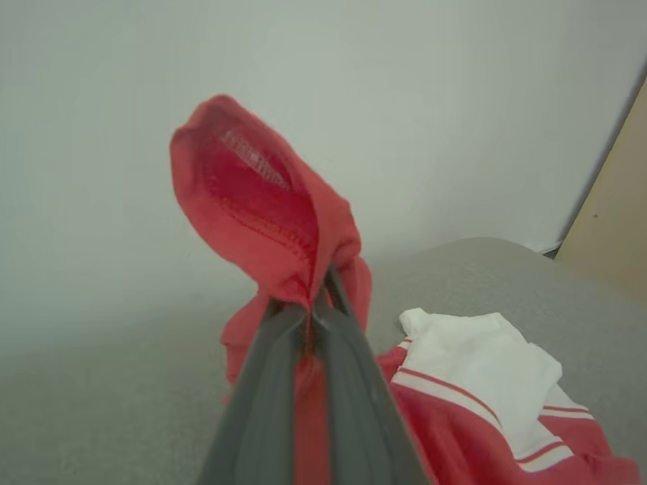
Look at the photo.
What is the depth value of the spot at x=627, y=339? It's about 40.8 cm away.
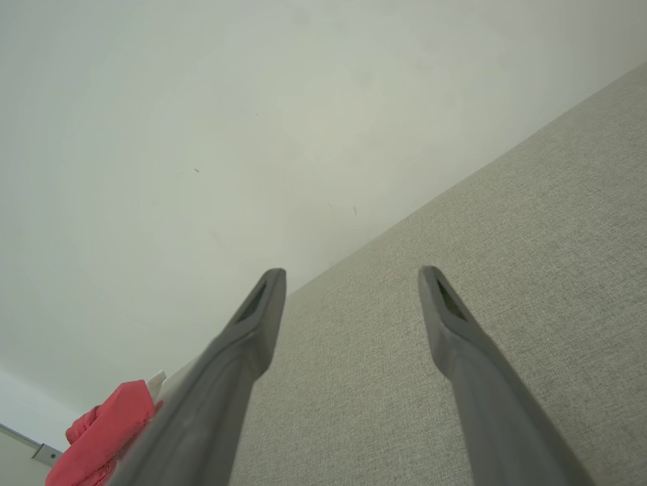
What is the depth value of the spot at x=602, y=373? It's about 14.8 cm away.
